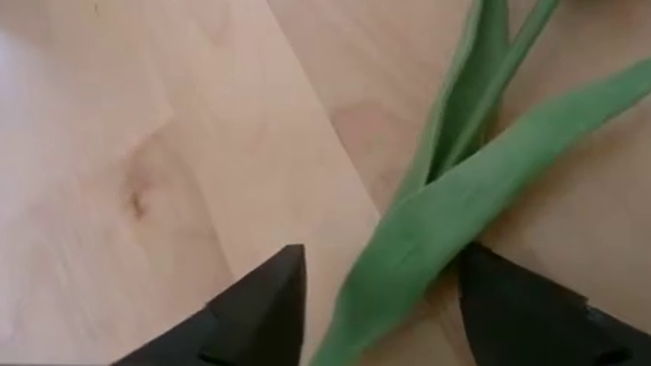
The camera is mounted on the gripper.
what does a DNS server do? It translates domain names into IP addresses so computers can find each other on a network.
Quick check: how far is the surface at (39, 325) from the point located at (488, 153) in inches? 6.1 in
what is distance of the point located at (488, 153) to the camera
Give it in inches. 3.7 in
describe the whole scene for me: The wrist camera is looking at a pale wood surface with visible grain, a knot and seams between boards. Long green leaves and a stem run from the bottom middle up toward the upper right. Two black gripper fingers come in from the bottom, one on either side of the greenery.
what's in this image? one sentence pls A green plant stem with long leaves lies on a light wooden surface, with two dark gripper fingers at the bottom edge.
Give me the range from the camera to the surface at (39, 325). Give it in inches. 6.4 in
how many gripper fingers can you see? Two
